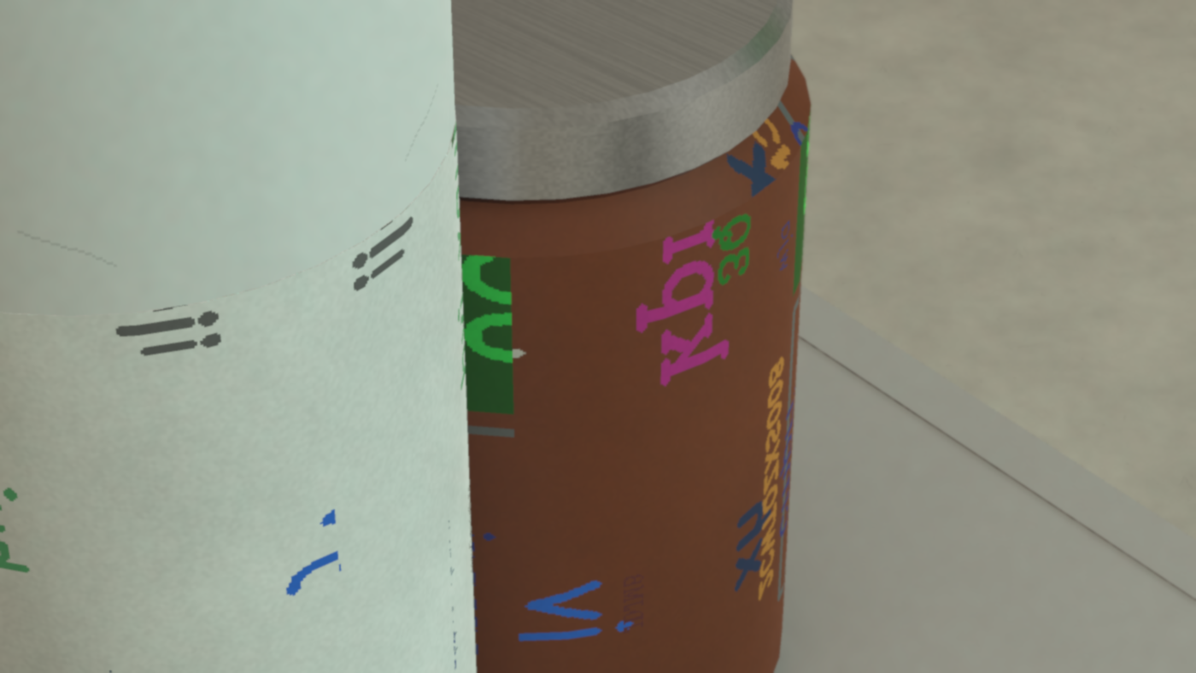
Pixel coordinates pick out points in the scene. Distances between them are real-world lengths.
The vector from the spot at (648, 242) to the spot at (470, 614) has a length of 5.6 cm.
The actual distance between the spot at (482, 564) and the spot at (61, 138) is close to 14.2 cm.
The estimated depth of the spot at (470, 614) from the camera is 34.5 cm.
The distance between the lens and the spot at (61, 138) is 26.2 cm.
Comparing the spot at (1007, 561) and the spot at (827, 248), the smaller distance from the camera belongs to the spot at (1007, 561).
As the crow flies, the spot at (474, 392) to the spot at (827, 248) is 123.6 cm.
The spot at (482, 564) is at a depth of 38.9 cm.
